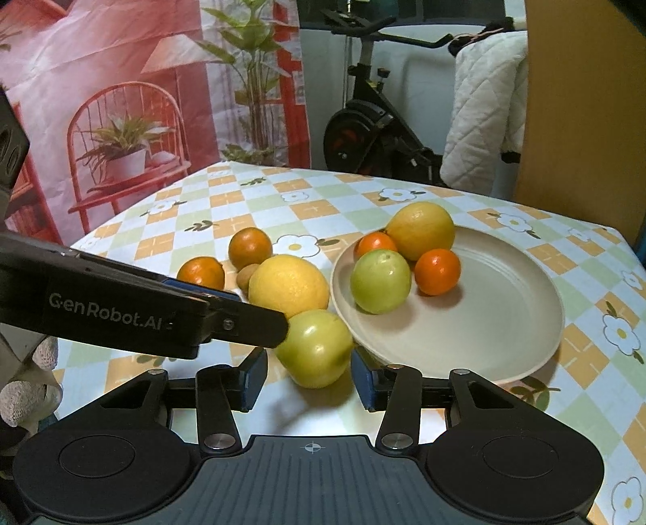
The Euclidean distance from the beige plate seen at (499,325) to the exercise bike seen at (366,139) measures 117 cm.
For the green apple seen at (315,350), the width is 4 cm.
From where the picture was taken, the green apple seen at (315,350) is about 14 cm away.
